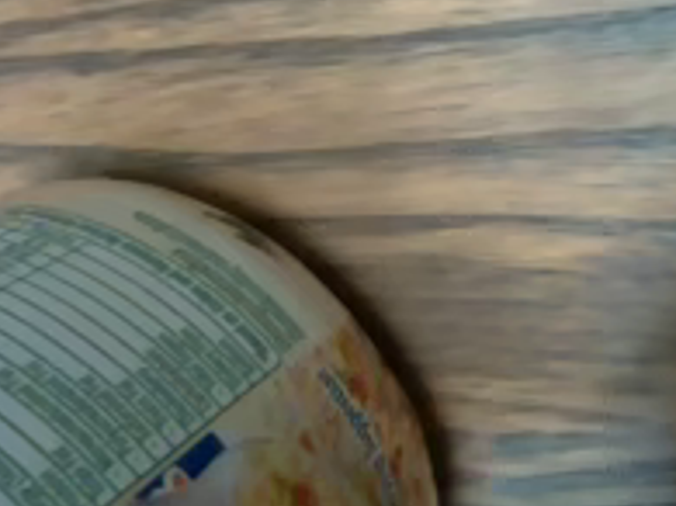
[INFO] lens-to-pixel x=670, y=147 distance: 8.8 centimeters
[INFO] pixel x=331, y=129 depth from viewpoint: 10.6 centimeters
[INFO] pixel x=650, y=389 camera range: 9.8 centimeters
